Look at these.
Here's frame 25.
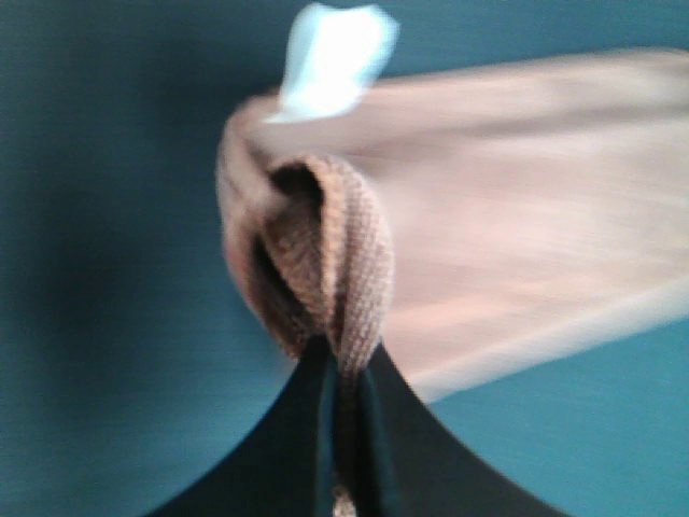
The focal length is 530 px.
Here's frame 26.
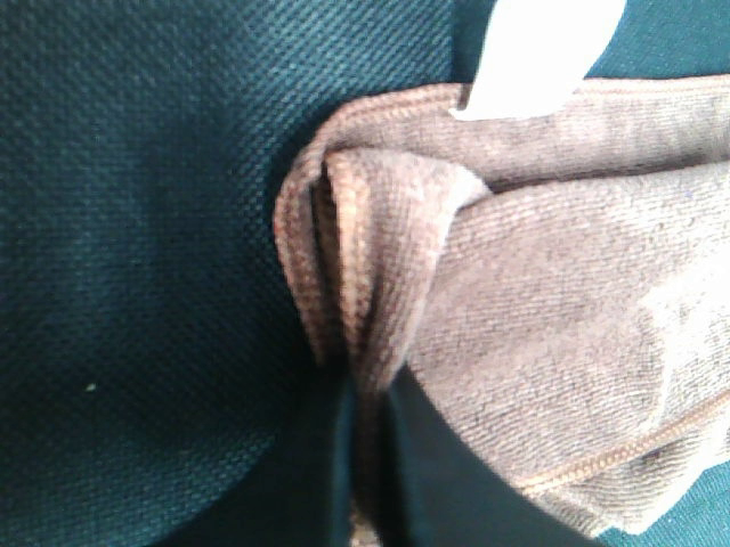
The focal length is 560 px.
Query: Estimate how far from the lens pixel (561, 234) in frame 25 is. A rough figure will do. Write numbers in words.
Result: twenty-six centimetres
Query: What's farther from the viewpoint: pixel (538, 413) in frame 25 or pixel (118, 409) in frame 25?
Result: pixel (538, 413) in frame 25
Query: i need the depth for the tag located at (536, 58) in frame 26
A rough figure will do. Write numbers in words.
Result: thirteen centimetres
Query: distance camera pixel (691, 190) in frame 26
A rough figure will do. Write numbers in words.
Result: seventeen centimetres
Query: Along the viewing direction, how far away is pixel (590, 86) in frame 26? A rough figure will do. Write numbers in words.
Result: fifteen centimetres
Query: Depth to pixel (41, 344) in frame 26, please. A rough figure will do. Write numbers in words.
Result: nine centimetres
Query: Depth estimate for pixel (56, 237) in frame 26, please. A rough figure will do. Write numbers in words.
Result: nine centimetres
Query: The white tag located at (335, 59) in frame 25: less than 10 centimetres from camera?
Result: no
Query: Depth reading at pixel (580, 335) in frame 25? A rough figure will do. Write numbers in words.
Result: thirty centimetres
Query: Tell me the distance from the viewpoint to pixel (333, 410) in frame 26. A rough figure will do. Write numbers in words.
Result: nine centimetres
